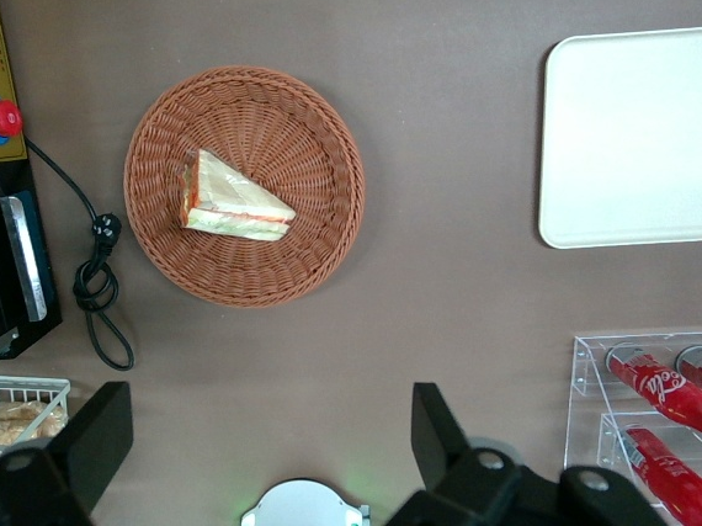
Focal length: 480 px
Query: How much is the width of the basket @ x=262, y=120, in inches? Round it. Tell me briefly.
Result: About 11 in, judging by the image.
